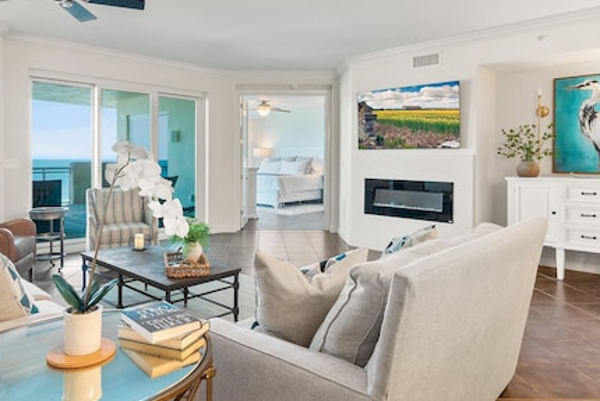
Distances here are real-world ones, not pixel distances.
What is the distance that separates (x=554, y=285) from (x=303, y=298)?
12.3ft

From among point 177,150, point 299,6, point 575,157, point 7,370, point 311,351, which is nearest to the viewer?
point 7,370

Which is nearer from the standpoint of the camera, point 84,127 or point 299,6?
point 299,6

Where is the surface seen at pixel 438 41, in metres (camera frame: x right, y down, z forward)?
(1.60, -1.86, 5.08)

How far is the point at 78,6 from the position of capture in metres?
3.06

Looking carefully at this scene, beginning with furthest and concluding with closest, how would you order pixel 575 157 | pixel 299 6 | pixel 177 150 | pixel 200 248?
pixel 177 150, pixel 575 157, pixel 299 6, pixel 200 248

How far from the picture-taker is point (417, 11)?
13.5ft

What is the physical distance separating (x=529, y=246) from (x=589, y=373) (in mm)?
1263

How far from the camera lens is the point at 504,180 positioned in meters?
5.34

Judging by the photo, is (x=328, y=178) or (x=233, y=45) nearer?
(x=233, y=45)

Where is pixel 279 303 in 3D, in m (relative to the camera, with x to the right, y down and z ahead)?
(-0.08, 0.36, 1.57)

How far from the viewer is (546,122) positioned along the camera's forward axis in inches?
199

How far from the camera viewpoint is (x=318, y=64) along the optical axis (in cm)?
640

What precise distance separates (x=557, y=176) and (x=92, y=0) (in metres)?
4.84

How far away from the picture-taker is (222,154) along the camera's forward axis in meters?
6.89

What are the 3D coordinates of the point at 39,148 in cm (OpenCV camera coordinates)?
(-326, -65, 526)

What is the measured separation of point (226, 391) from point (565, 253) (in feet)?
15.4

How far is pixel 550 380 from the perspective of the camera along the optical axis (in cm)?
256

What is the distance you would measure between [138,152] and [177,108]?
18.3 feet

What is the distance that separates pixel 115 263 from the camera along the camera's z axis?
10.5 feet

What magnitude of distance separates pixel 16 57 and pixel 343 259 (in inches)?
193

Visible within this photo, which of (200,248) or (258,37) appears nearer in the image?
(200,248)

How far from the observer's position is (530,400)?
2.36 m
